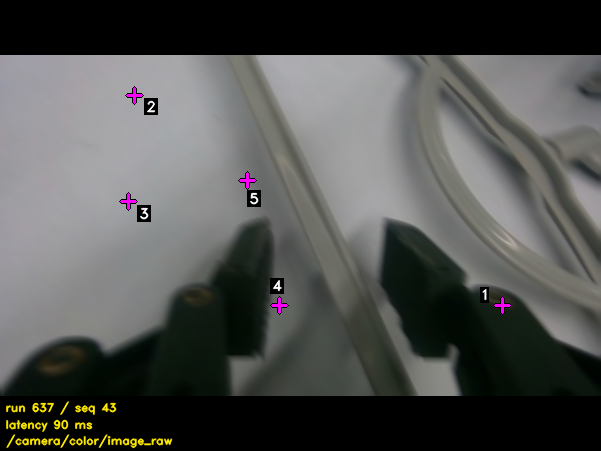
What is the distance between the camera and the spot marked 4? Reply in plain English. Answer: It's about 4.3 inches away.
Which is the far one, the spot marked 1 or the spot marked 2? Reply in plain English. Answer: The spot marked 2, I'd say.
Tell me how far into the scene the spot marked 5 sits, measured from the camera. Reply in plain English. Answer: Approximately 5.0 inches.
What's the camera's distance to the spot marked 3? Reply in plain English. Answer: I'd say 4.8 inches.
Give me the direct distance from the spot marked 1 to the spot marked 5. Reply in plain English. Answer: Approximately 3.9 inches.
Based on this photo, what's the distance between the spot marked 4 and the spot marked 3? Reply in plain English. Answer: About 2.9 inches.
